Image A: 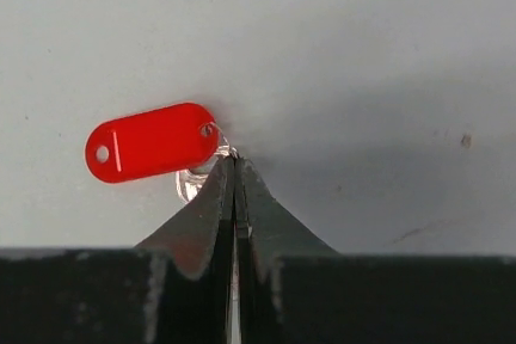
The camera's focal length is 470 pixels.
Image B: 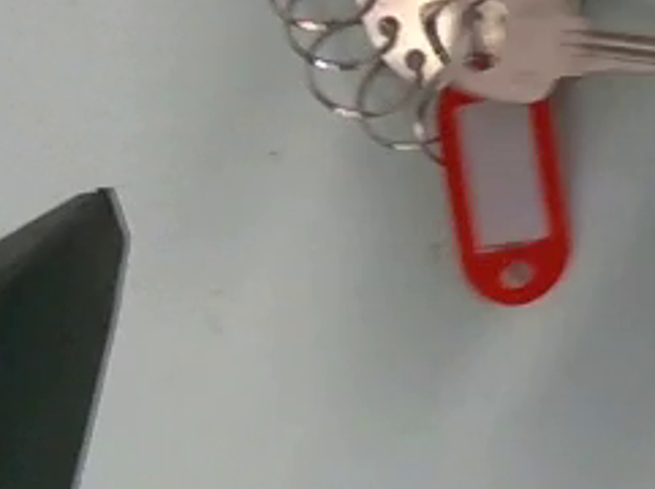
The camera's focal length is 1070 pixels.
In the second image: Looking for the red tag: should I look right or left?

right

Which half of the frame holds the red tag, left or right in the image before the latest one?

left

